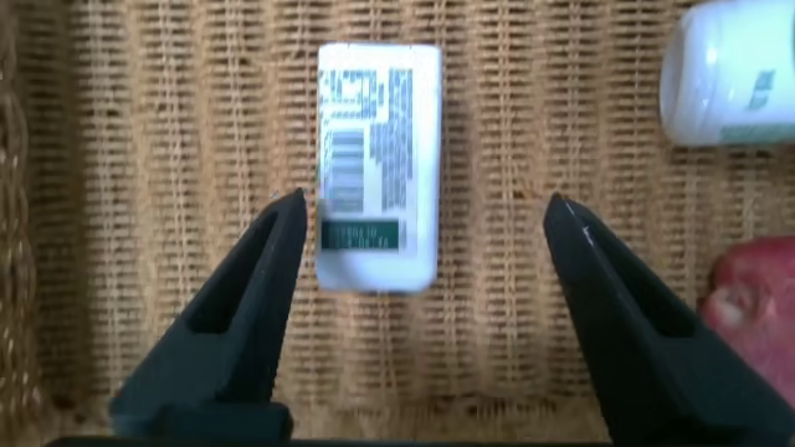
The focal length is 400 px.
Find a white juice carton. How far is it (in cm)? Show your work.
Location: (378, 162)
Edge pixels: (379, 44), (379, 292)
Apparent size = 292 - 44 = 248 px
True size: about 8.1 cm
Distance = focal length * true size / apparent size = 400 * 8.1 / 248 = 13.1 cm
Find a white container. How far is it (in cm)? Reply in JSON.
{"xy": [733, 68], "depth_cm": 13.1}
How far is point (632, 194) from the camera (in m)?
0.180
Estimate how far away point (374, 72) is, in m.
0.131
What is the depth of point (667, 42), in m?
0.176
